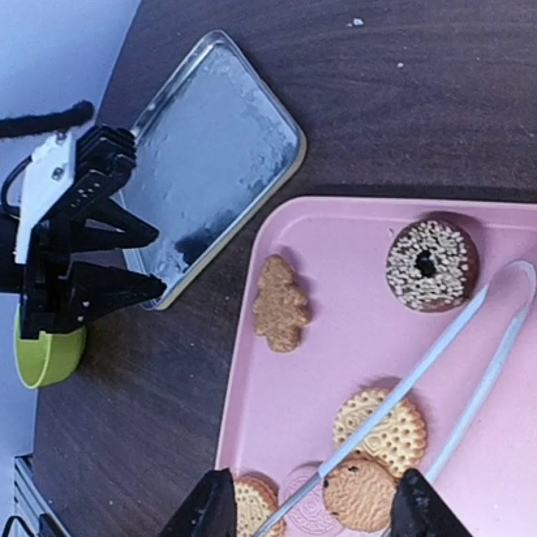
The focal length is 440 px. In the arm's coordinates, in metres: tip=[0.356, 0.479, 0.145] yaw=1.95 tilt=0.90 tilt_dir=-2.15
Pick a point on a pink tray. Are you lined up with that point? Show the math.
Pink tray: pixel (535, 481)
Where the gripper would land if lowered straight down: (465, 428)
Error right in the image ≈ 0.032 m
Error up in the image ≈ -0.027 m
Image right, in the arm's axes = (cos(yaw), sin(yaw)) = (cos(1.95), sin(1.95)) = (-0.370, 0.929)
Image up, in the arm's axes = (-sin(yaw), cos(yaw)) = (-0.929, -0.370)
Move = error right × image right + error up × image up = 0.032 × (-0.370, 0.929) + (-0.027) × (-0.929, -0.370) = (0.013, 0.040) m
Goal = tip + move = (0.356, 0.479) + (0.013, 0.040) = (0.369, 0.519) m
Length of the move = √(0.013² + 0.040²) = 0.042 m
Lined up (within 0.02 m)? 0.042 ≥ 0.02, so no
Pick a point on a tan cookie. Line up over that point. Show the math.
Tan cookie: pixel (279, 308)
Where the gripper would land if lowered straight down: (465, 428)
Error right in the image ≈ -0.098 m
Error up in the image ≈ 0.067 m
Image right, in the arm's axes = (cos(yaw), sin(yaw)) = (cos(1.95), sin(1.95)) = (-0.370, 0.929)
Image up, in the arm's axes = (-sin(yaw), cos(yaw)) = (-0.929, -0.370)
Move = error right × image right + error up × image up = -0.098 × (-0.370, 0.929) + 0.067 × (-0.929, -0.370) = (-0.026, -0.116) m
Goal = tip + move = (0.356, 0.479) + (-0.026, -0.116) = (0.330, 0.363) m
Length of the move = √((-0.026)² + (-0.116)²) = 0.119 m
Lined up to begin with (within 0.02 m)? 0.119 ≥ 0.02, so no
